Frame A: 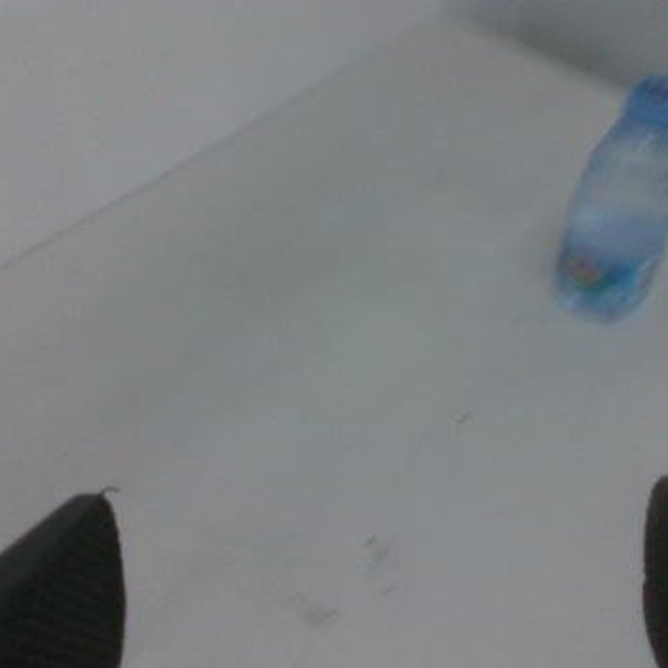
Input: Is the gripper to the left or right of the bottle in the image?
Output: left
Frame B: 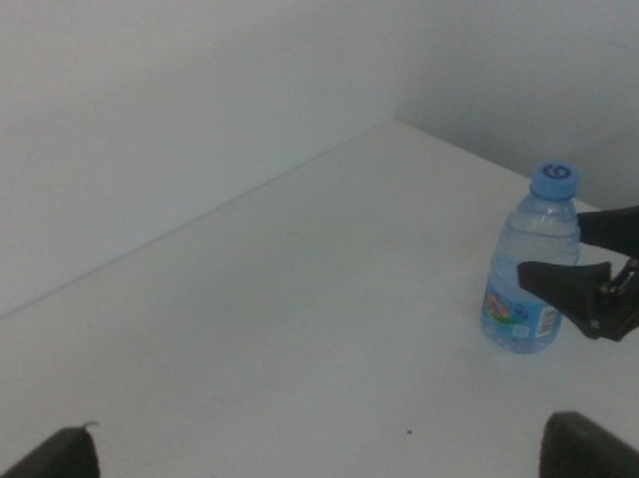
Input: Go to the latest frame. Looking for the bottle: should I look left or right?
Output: right
